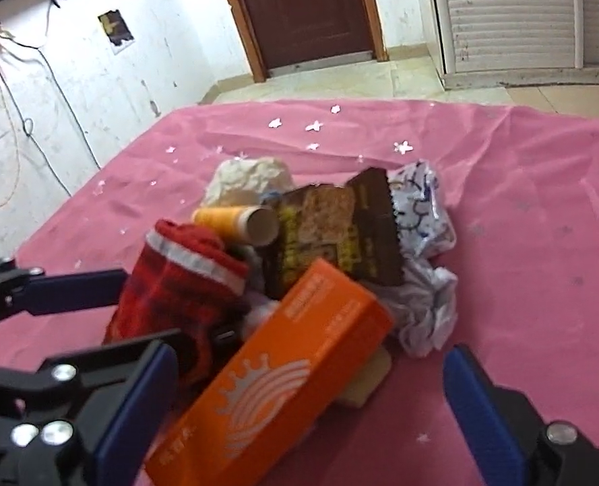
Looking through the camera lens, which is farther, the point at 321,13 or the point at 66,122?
the point at 321,13

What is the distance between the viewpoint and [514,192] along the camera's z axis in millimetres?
202

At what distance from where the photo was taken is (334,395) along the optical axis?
12.1cm

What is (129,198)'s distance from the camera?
31.1 centimetres

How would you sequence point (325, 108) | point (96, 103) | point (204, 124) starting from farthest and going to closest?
point (96, 103)
point (204, 124)
point (325, 108)

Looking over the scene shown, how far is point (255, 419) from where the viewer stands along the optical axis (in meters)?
0.112

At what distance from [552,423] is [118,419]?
0.303ft

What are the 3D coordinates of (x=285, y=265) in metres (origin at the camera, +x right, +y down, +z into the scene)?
(-0.005, 0.009, 0.157)

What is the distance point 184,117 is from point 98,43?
164.7 cm

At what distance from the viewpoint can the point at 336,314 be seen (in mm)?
117

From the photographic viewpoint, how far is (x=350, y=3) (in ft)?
7.440

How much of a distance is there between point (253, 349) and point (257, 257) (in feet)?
0.166

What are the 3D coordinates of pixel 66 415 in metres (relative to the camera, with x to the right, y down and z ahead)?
(-0.063, 0.046, 0.093)

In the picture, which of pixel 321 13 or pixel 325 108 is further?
pixel 321 13

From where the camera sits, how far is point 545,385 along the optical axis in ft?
0.408

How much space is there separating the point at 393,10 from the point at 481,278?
254.8 cm

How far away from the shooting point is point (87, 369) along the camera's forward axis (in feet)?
0.361

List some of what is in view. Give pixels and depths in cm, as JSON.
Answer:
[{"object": "orange box", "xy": [269, 395], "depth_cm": 11.4}, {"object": "brown snack wrapper", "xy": [336, 240], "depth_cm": 14.7}]
